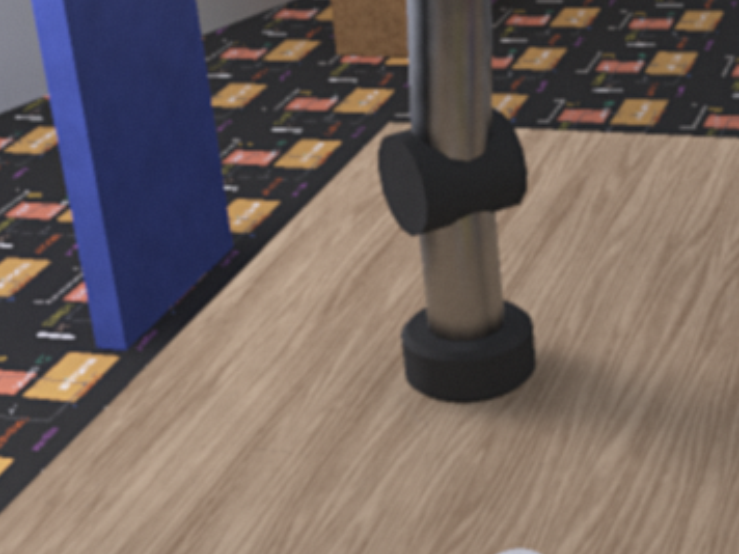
Depth reading at pixel column 439, row 299?
A) 2.08 m B) 0.26 m C) 0.52 m D) 1.04 m
D) 1.04 m

Is pixel column 486, row 347 less than 1.4 m out from the lens?
A) No B) Yes
B) Yes

How far back from the lens is pixel column 5, row 364?
A) 1.44 m B) 2.77 m C) 0.75 m
B) 2.77 m

what depth is pixel column 661, row 453 at
A) 0.98 m B) 4.71 m C) 2.14 m
A) 0.98 m

what is distance of pixel column 154, row 167 to the camera
A) 0.58 m B) 6.14 m C) 2.80 m D) 1.27 m
C) 2.80 m

Compute the depth of pixel column 152, row 341 in camera coordinates.
A) 0.60 m B) 2.79 m C) 1.30 m
B) 2.79 m

What's the range from the camera to pixel column 148, row 158?
A) 1.45 m B) 5.32 m C) 2.78 m D) 0.76 m
C) 2.78 m

